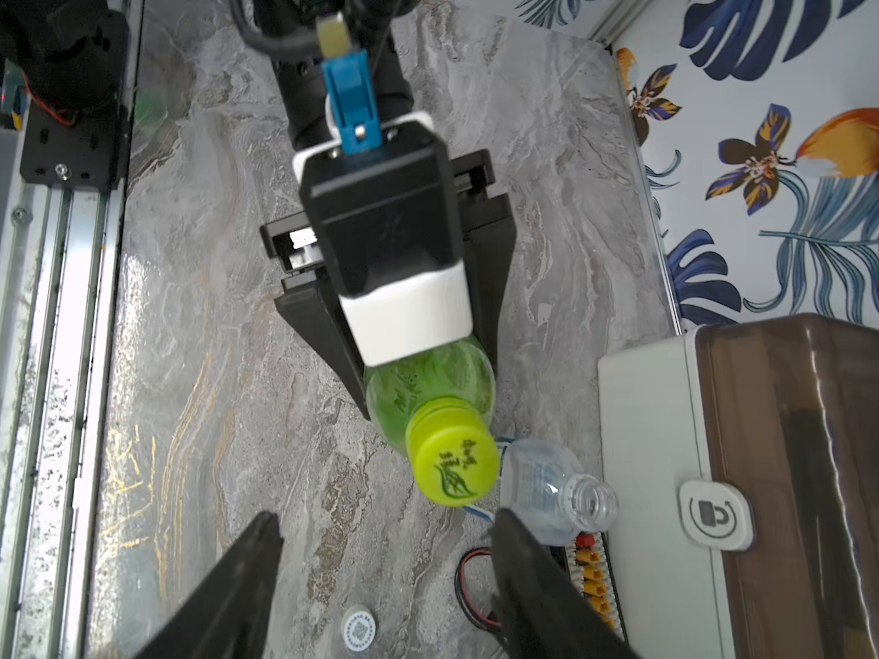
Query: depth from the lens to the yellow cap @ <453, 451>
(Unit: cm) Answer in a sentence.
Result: I'd estimate 12.6 centimetres.
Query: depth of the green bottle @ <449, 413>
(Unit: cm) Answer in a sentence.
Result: I'd estimate 13.3 centimetres.
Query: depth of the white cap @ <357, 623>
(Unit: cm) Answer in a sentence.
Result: I'd estimate 33.5 centimetres.
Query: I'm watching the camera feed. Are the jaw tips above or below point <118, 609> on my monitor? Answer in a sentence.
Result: In the frame, the jaw tips are above point <118, 609>.
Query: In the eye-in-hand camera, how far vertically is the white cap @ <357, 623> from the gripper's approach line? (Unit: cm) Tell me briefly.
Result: Roughly 29.0 centimetres down.
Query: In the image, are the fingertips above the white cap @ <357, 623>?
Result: Yes.
